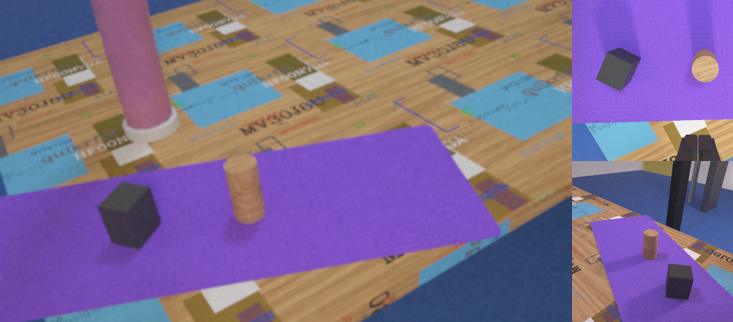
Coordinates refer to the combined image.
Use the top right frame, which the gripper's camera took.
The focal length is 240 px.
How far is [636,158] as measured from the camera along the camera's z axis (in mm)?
512

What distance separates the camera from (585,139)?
4.626 feet

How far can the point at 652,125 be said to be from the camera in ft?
1.595

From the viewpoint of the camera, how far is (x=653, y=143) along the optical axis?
0.496m

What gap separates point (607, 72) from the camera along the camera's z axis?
407 millimetres

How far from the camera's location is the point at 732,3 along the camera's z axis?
1.312ft

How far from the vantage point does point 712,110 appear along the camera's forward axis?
45.4 centimetres
